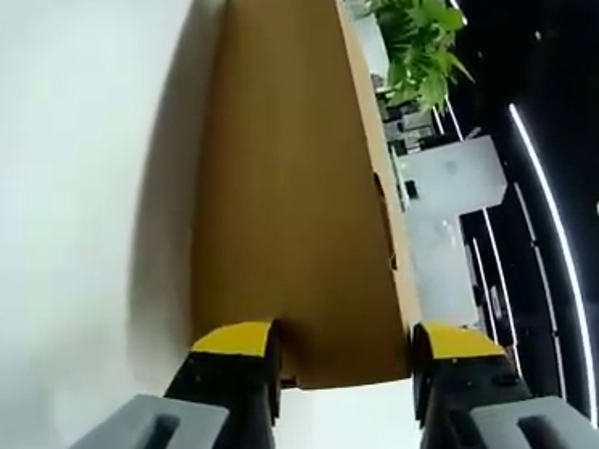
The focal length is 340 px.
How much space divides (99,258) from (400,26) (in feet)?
2.551

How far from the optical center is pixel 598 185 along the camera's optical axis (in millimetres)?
2185

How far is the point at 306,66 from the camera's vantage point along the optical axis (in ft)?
0.557

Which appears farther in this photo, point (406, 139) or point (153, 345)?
point (406, 139)

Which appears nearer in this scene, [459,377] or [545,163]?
[459,377]

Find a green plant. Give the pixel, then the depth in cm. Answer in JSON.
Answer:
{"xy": [419, 37], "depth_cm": 66.1}

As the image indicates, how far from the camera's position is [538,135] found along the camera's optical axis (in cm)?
312.7

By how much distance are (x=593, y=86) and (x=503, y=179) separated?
2.869 meters

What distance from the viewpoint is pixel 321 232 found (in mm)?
135

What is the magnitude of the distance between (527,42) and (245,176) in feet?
12.928

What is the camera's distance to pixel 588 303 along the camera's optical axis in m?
2.646

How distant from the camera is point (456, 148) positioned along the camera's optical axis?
15.010 feet

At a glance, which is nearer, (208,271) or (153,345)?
(153,345)

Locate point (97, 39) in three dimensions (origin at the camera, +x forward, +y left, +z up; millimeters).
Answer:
(117, 96, 78)

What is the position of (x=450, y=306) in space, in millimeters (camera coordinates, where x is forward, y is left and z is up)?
(1113, -528, -312)

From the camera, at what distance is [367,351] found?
11.4cm

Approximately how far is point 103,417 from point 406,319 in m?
0.119

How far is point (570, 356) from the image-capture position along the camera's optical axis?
3337 millimetres
